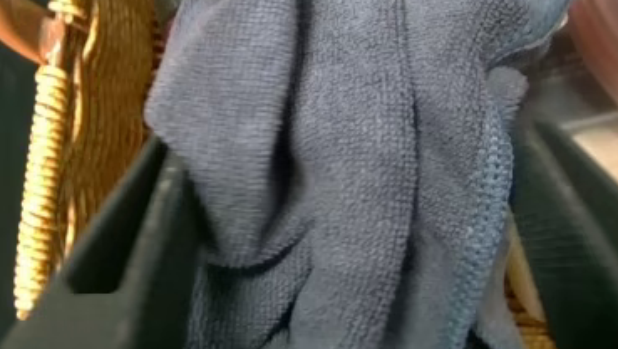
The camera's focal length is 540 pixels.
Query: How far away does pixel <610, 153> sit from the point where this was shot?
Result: ~17.0 cm.
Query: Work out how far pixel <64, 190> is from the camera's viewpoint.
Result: ~16.0 cm.
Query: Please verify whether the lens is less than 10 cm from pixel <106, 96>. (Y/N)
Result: N.
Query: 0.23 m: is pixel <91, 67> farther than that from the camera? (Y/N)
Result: N.
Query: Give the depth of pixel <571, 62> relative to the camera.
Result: ~16.9 cm.
